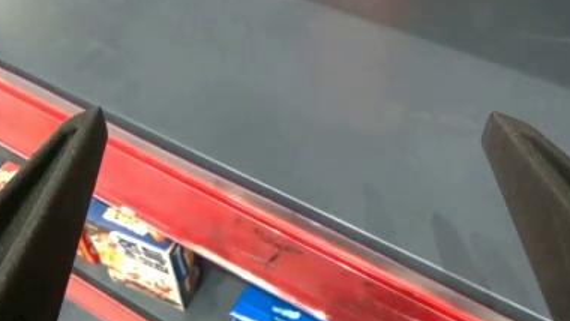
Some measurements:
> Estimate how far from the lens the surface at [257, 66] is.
roughly 11.8 in
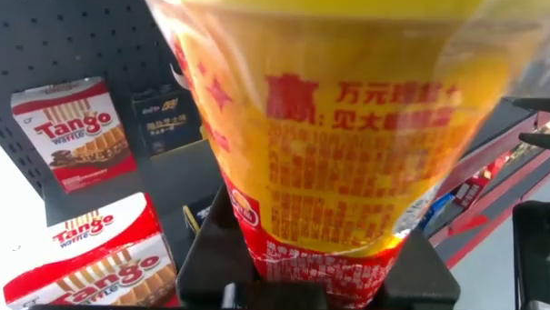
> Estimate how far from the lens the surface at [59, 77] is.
roughly 14.2 in
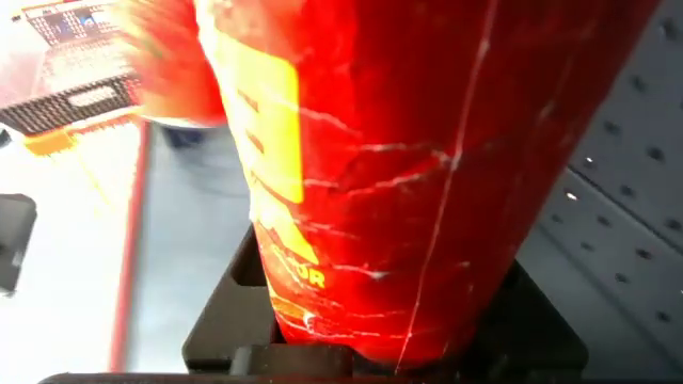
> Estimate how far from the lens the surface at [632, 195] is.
roughly 7.3 in
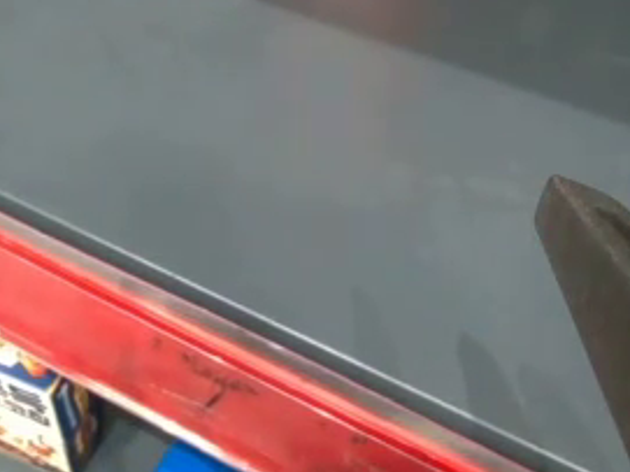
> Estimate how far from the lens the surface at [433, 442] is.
roughly 9.2 in
